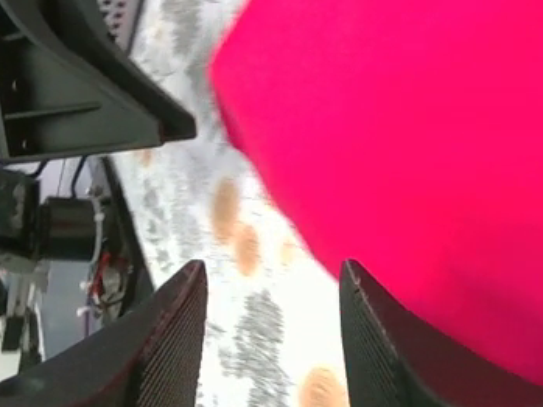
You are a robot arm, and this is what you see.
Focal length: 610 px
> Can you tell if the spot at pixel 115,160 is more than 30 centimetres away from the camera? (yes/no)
Yes
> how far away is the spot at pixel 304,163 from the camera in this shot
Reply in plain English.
Roughly 24.1 centimetres from the viewpoint.
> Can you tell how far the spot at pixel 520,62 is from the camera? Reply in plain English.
16.5 centimetres, roughly.
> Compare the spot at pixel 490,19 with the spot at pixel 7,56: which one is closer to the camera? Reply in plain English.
The spot at pixel 490,19 is the nearer one.
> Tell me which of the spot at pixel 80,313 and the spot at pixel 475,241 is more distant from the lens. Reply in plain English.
The spot at pixel 80,313 is the more distant one.
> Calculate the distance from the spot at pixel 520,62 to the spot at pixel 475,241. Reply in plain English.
I get 5.1 centimetres.
